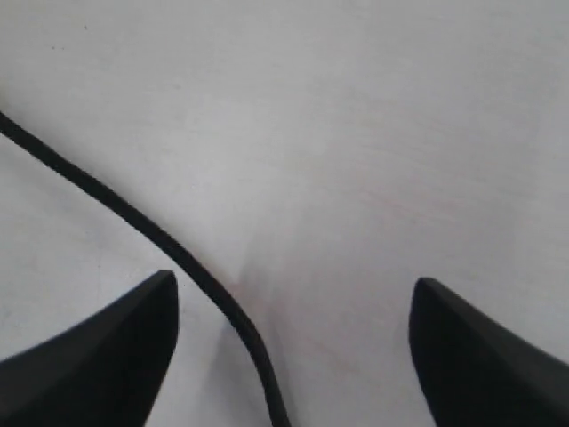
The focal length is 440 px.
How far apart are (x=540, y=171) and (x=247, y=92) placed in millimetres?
136

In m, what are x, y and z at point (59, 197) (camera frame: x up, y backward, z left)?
(-0.001, -0.191, 0.097)

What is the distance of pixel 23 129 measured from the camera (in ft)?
0.631

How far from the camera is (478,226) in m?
0.195

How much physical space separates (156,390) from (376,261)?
11.2 centimetres

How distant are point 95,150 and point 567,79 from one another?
8.51 inches

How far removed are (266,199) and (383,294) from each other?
0.065 meters

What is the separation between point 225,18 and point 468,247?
15.0 cm

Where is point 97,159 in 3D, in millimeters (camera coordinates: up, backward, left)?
(16, -193, 81)

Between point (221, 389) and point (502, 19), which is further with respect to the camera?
point (502, 19)

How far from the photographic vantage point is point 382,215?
194 mm

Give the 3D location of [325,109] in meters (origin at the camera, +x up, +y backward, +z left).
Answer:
(0.039, -0.199, -0.019)

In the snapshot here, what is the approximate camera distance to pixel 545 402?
63mm

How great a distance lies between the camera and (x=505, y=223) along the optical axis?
19.5 cm

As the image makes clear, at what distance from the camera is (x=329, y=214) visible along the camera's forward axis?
0.635ft

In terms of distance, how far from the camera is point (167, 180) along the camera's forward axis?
0.193 metres

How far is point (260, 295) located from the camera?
18.9 centimetres

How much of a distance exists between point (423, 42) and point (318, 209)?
0.301 ft

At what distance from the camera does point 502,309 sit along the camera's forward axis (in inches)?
7.52
